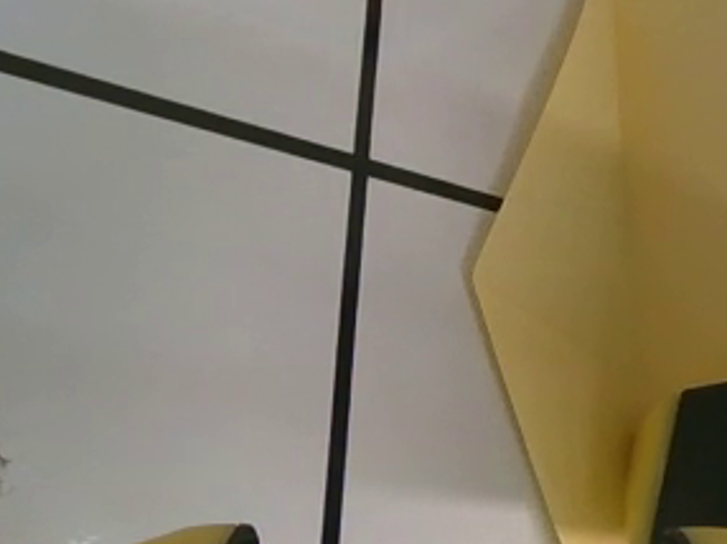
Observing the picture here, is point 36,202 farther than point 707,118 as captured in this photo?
No

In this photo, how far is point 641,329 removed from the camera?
24.4 cm

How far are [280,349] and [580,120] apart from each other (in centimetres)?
10.2

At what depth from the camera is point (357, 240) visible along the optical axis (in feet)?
0.681

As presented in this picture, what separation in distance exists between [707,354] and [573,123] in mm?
65

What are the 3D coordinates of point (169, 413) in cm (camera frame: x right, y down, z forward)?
(-3.3, 2.4, 18.1)

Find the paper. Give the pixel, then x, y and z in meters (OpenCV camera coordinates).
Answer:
(707, 176), at (0.085, -0.024, 0.242)

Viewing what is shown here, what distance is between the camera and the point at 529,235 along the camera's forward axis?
9.11 inches

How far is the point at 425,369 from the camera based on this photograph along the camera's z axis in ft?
0.690

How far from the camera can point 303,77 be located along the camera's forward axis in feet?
0.682

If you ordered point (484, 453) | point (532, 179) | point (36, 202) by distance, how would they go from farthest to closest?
point (532, 179), point (484, 453), point (36, 202)

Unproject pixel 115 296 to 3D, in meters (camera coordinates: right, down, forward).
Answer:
(-0.043, 0.004, 0.179)

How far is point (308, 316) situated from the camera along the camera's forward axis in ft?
0.650

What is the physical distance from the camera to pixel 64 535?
0.552 ft

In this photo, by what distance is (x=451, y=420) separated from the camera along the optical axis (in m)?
0.211

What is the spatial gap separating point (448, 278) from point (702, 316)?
6.8 cm

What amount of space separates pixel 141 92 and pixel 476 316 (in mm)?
85

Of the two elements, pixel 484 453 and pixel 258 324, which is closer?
pixel 258 324
